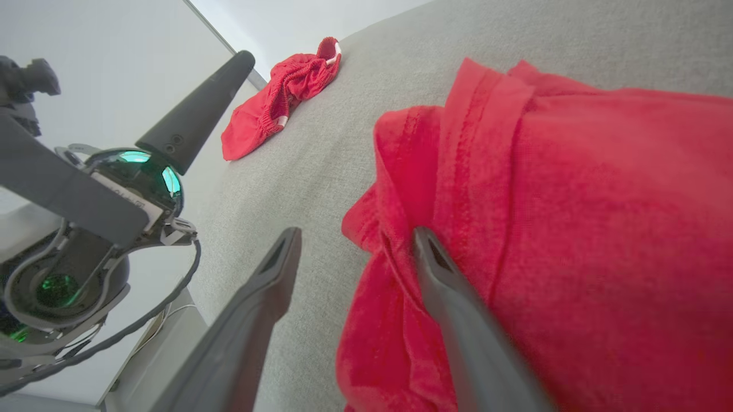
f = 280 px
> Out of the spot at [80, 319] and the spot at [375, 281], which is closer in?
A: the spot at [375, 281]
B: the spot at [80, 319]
A
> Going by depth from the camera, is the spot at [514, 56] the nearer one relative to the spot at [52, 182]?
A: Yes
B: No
B
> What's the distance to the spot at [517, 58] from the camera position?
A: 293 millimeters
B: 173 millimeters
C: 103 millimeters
B
